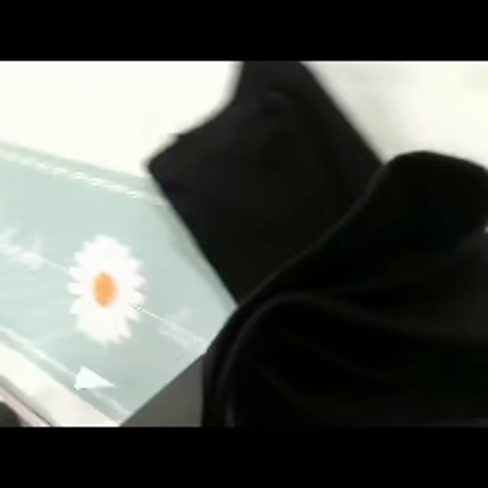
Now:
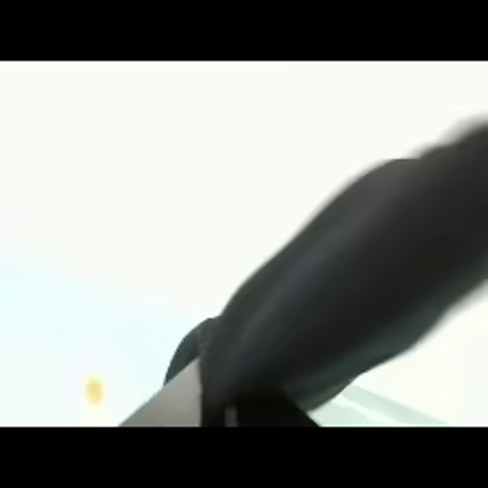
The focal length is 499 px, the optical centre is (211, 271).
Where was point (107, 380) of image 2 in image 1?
[119, 279]
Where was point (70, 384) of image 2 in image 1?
[78, 288]
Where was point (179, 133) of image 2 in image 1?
out of view
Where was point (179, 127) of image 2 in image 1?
out of view
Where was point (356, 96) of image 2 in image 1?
out of view
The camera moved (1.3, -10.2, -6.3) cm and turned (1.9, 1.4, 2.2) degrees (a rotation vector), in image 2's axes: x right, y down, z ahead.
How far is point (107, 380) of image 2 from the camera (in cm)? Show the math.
Same point in image 1: (119, 279)
Lens distortion: small
With the camera's turn undone = (119, 279) rotated by (-1.9, -1.4, -2.2) degrees = (107, 299)
Parallax in y = 299 − 380 = -81 px
Pixels from centre = 299 − 271 = 28 px
Depth = (focal length × move down − pixels from centre × move ahead) / parallax = (499 × (-10.2) − 28 × (-6.3)) / (-81) = (-5089.8 − (-176.4)) / (-81) = -4913.4 / (-81) = 60.7 cm
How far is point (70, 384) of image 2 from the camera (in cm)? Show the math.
Same point in image 1: (78, 288)
Lens distortion: small
With the camera's turn undone = (78, 288) rotated by (-1.9, -1.4, -2.2) degrees = (66, 310)
Parallax in y = 310 − 384 = -74 px
Pixels from centre = 310 − 271 = 39 px
Depth = (focal length × move down − pixels from centre × move ahead) / parallax = (499 × (-10.2) − 39 × (-6.3)) / (-74) = (-5089.8 − (-245.7)) / (-74) = -4844.1 / (-74) = 65.5 cm
